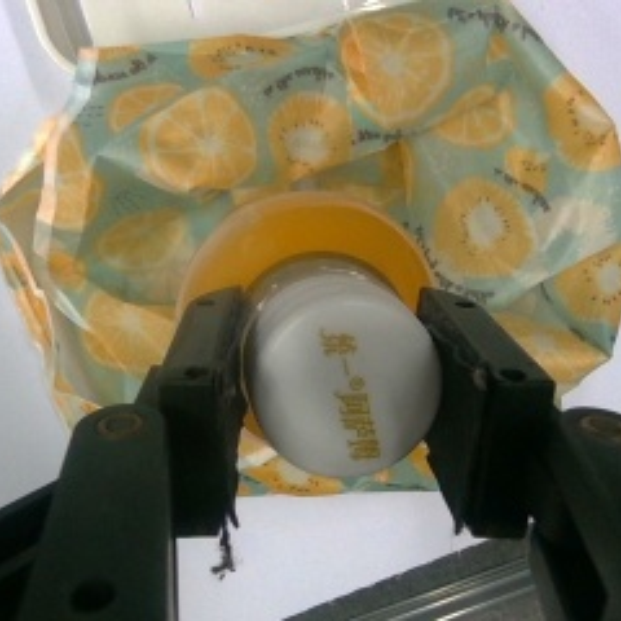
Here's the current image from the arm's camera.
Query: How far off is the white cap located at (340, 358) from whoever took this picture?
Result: 8.6 cm
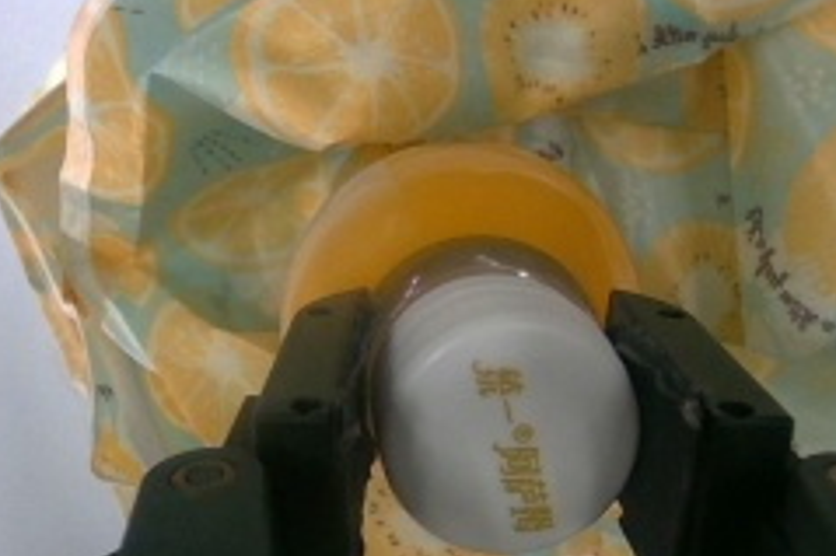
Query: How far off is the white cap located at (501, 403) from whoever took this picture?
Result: 8.7 cm
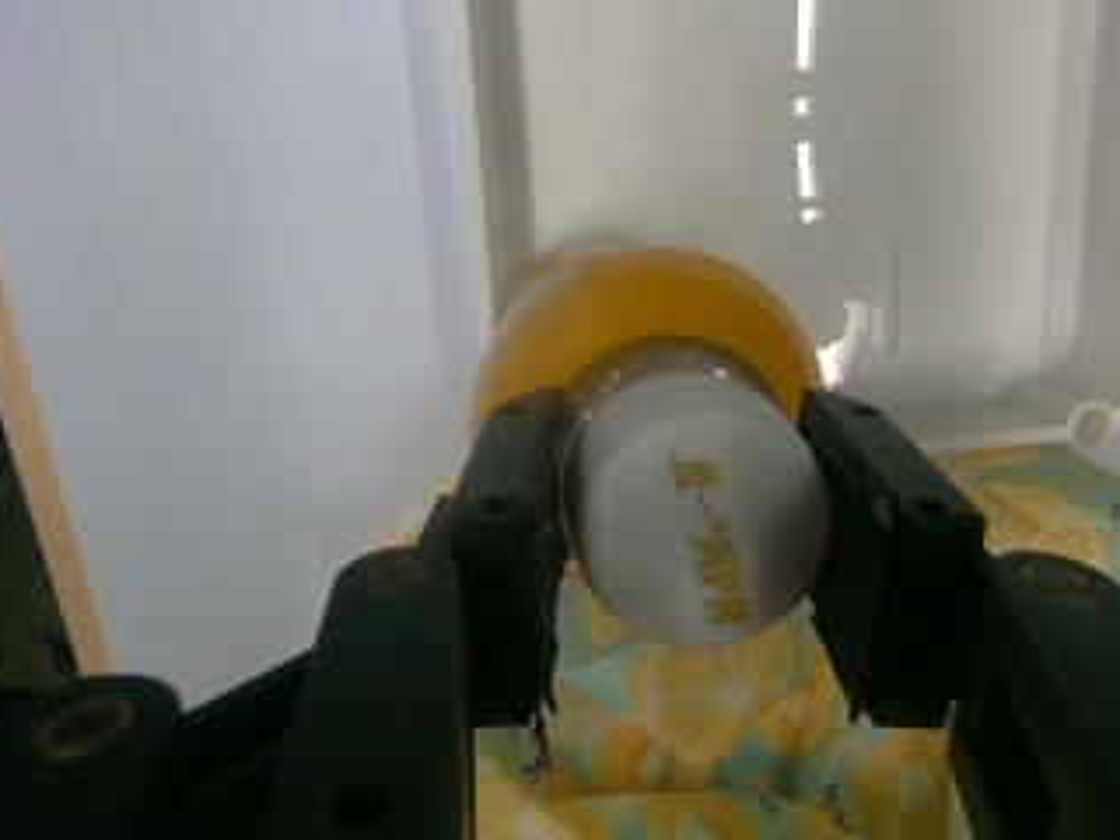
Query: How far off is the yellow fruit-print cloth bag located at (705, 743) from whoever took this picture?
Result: 18.7 cm
